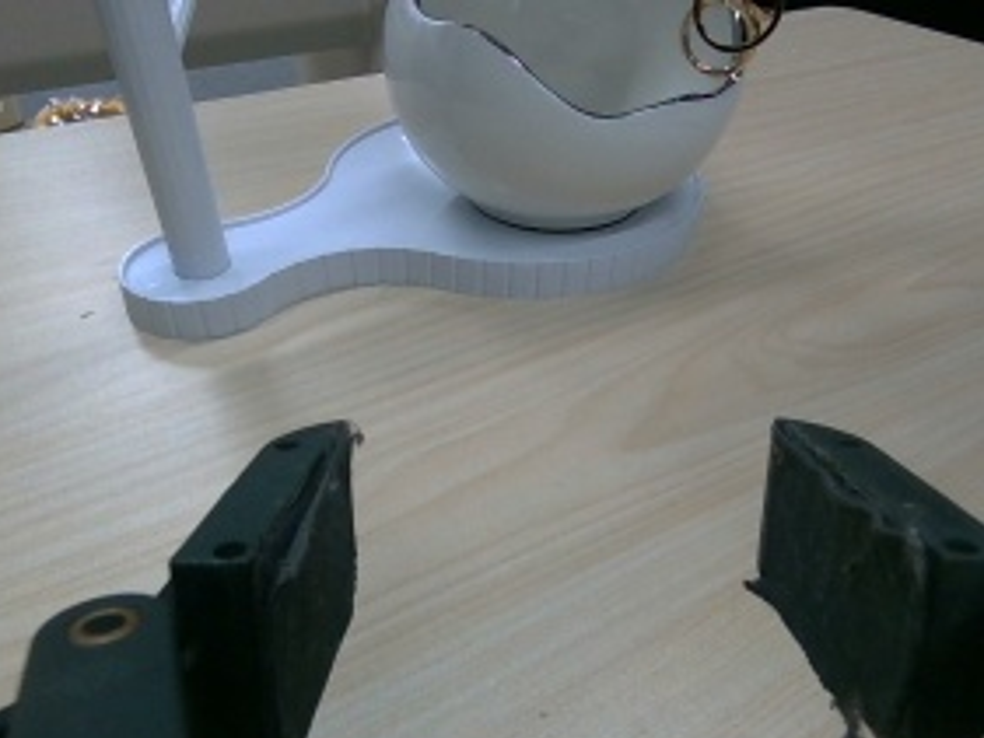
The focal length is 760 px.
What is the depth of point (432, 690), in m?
0.168
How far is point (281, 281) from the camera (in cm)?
27.6
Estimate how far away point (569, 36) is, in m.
0.245
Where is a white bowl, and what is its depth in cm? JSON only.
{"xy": [558, 106], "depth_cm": 24.1}
